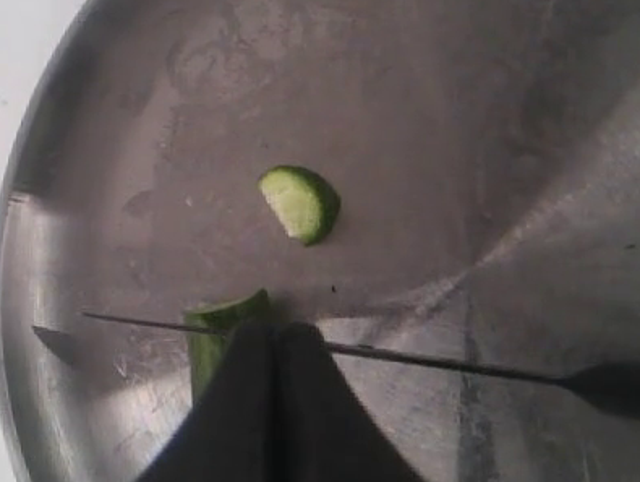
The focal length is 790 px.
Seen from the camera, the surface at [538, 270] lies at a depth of 0.21 meters.
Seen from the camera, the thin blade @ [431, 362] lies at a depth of 0.22 meters.
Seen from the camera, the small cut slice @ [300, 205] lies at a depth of 0.22 meters.
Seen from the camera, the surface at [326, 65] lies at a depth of 0.23 meters.
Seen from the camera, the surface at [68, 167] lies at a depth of 0.23 meters.
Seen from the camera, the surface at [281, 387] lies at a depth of 0.10 meters.
